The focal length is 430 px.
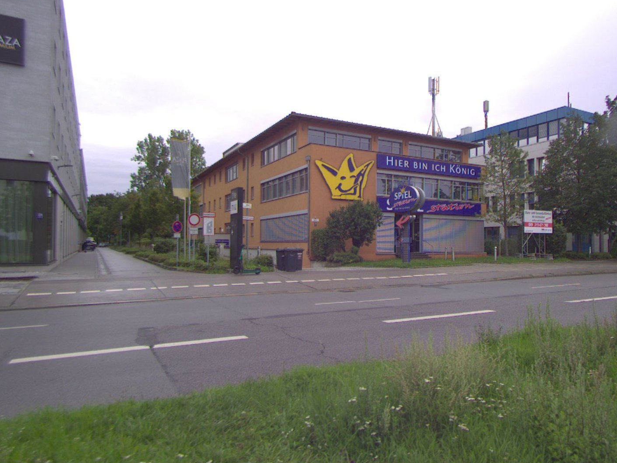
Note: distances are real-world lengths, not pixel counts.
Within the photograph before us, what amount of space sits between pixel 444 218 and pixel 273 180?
574 inches

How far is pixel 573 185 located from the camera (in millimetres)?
33698

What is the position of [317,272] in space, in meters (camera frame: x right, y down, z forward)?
(0.42, 1.71, 19.03)

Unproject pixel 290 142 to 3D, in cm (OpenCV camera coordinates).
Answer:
(-133, -653, 3301)

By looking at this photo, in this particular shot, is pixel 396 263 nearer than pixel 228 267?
No

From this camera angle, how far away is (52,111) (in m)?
23.3

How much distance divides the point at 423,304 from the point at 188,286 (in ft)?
26.3

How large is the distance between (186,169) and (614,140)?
114ft

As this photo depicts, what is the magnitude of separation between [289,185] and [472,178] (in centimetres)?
1612

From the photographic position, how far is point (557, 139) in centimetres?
3499

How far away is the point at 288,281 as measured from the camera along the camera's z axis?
1613 centimetres

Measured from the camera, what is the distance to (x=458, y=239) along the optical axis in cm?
3619

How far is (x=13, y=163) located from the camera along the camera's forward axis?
2043 cm

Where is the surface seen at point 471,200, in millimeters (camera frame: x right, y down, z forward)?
(14085, -2569, 36418)

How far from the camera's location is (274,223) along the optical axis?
35721mm

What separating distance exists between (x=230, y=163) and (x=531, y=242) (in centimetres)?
3141

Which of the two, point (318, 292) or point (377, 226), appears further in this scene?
point (377, 226)

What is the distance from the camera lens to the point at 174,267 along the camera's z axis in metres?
21.9

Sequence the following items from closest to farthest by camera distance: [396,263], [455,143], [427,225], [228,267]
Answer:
[228,267] < [396,263] < [427,225] < [455,143]

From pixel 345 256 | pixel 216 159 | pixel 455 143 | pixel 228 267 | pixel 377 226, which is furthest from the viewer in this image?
pixel 216 159

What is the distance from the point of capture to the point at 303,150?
30.7m

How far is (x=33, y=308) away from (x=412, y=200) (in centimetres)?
1810

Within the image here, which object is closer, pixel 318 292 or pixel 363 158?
pixel 318 292
